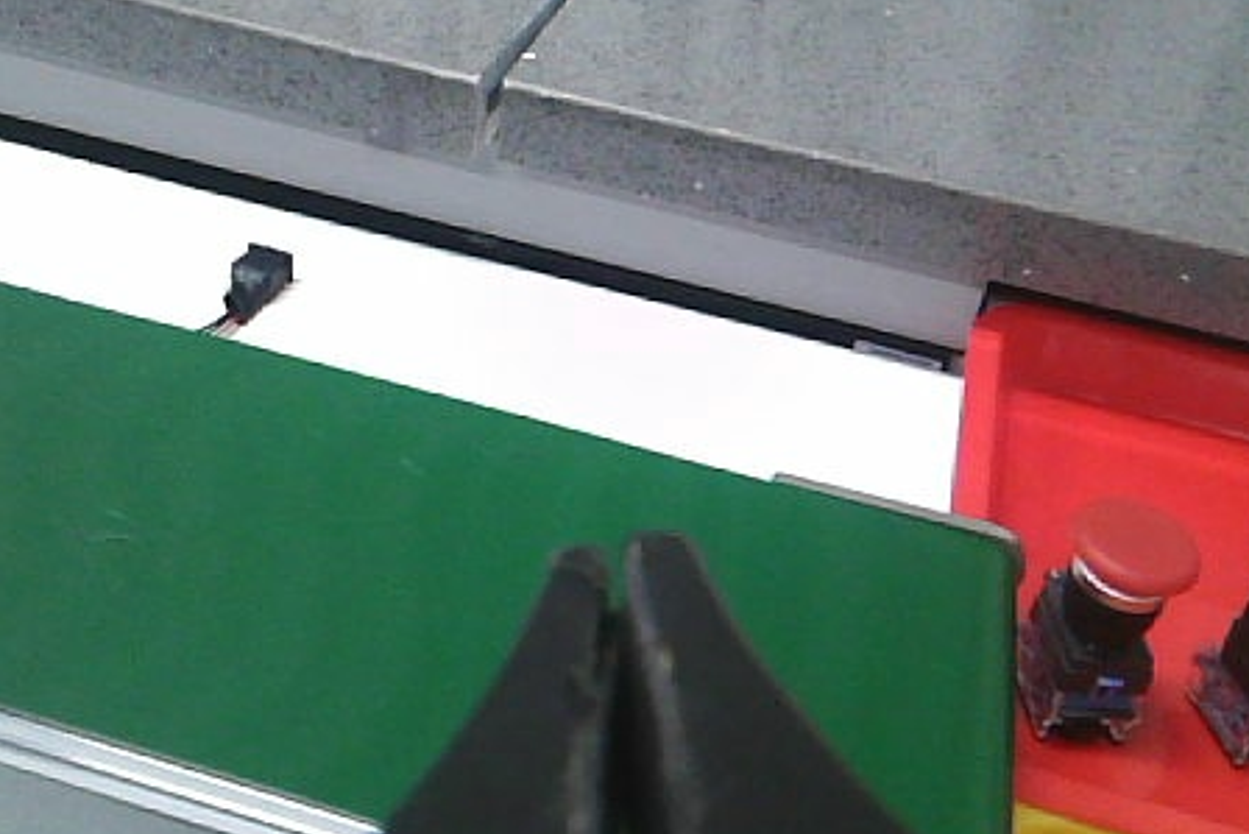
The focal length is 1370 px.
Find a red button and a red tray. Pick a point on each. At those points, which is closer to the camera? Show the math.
Red button: at (1136, 550), depth ≈ 40.8 cm
Red tray: at (1085, 405), depth ≈ 58.9 cm
Comparison: 40.8 < 58.9
Answer: red button
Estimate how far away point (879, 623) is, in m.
0.39
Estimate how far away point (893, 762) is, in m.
0.35
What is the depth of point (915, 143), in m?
0.57
